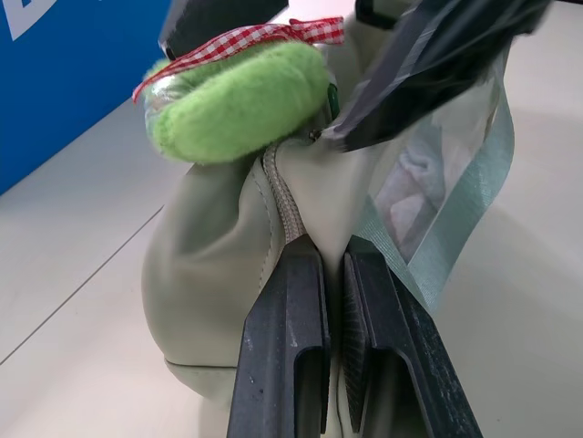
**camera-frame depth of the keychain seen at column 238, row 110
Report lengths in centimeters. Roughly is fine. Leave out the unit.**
9

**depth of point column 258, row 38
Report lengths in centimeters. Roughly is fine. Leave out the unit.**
10

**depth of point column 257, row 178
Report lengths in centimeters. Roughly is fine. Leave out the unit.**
10

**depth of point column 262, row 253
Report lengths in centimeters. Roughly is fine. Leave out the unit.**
10

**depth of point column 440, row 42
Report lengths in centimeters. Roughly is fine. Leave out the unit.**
7

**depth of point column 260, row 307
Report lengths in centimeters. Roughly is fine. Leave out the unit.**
7

